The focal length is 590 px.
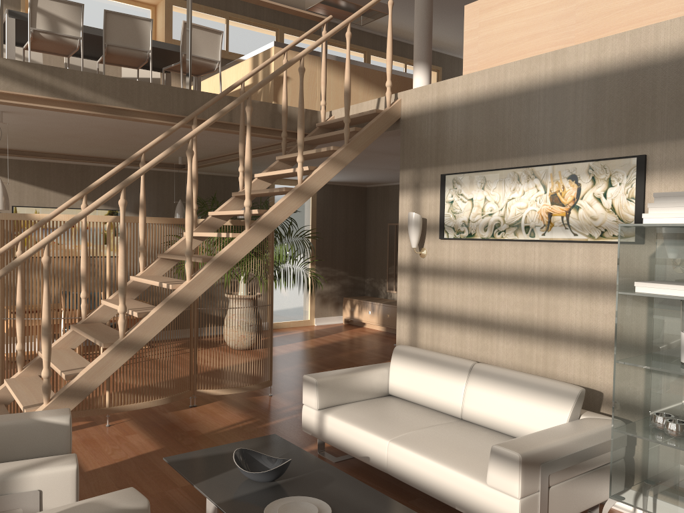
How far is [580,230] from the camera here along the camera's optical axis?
3553 mm

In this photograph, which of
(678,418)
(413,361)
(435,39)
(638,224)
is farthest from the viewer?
(435,39)

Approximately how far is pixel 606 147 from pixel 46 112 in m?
4.21

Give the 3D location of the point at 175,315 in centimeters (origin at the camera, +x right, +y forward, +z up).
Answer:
(-106, 377, -38)

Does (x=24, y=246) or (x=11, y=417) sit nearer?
(x=11, y=417)

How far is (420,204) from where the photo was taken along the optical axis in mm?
4668

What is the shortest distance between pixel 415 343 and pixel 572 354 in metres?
1.38

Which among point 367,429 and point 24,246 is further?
point 24,246

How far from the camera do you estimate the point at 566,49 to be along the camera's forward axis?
363 centimetres

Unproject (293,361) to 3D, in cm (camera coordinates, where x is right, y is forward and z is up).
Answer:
(-58, 712, -126)

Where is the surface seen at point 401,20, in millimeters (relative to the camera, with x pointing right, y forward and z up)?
(981, 9835, 3920)

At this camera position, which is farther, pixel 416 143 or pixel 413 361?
pixel 416 143

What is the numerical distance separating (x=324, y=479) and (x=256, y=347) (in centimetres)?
510

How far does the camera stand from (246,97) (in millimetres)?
4018

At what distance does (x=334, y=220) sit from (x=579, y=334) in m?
6.78

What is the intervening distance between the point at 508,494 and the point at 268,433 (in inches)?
90.4

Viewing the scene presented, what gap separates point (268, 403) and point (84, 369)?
6.91ft

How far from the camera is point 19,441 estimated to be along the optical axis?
9.57 ft

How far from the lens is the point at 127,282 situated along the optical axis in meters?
4.54

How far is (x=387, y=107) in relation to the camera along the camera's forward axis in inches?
188

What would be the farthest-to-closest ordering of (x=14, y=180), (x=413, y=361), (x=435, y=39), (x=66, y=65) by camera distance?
(x=435, y=39), (x=14, y=180), (x=66, y=65), (x=413, y=361)

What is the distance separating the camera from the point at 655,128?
3209mm

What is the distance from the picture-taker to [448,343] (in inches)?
175
